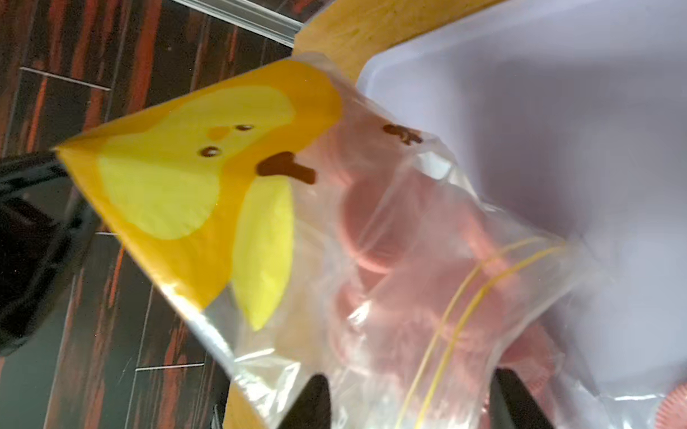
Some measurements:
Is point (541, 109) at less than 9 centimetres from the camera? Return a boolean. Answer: false
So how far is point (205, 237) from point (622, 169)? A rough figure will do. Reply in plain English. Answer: The 3D distance between point (205, 237) and point (622, 169) comes to 17 centimetres.
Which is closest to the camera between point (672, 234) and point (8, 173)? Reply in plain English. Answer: Point (672, 234) and point (8, 173) differ in depth, and the closer of them is point (672, 234).
